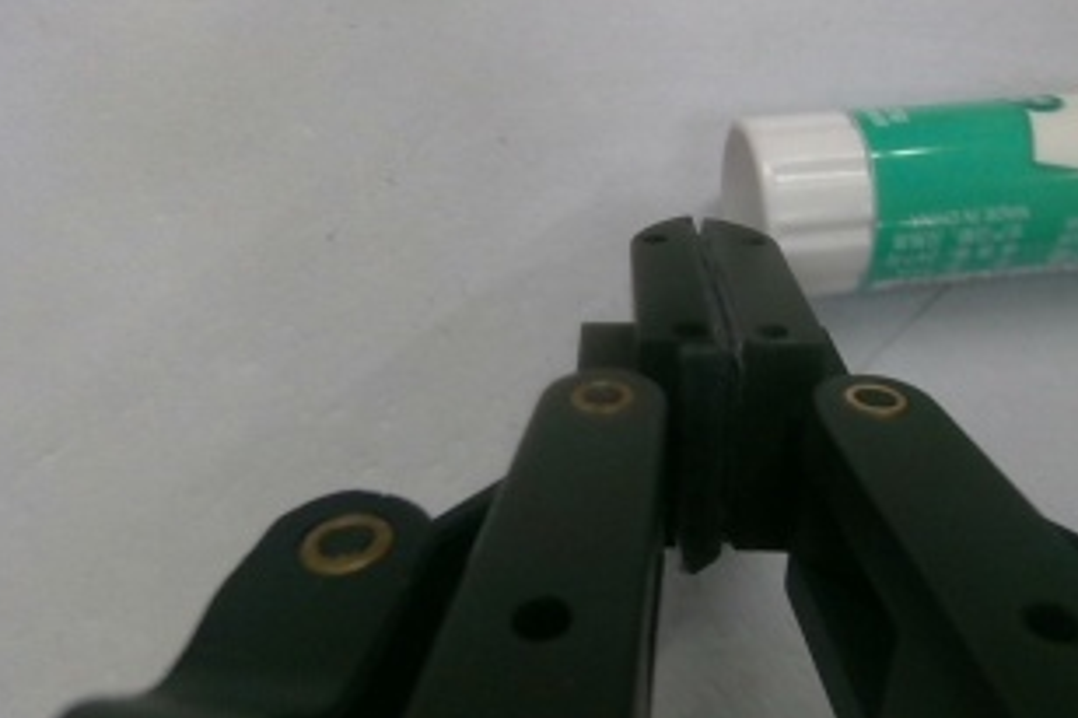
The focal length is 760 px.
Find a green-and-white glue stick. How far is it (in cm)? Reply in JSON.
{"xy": [1062, 173], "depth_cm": 9.3}
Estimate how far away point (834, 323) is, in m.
0.111
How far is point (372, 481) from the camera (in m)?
0.102
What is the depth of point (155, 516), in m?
0.100
